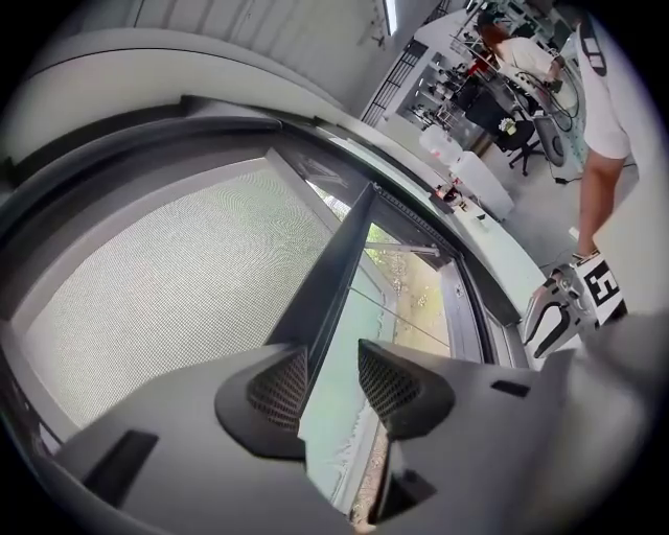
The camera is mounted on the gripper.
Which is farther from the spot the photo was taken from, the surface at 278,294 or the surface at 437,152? surface at 437,152
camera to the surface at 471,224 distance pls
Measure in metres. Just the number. 1.287
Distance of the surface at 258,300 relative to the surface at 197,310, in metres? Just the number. 0.118
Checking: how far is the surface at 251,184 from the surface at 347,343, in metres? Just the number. 0.531
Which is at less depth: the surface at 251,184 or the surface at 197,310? surface at 197,310
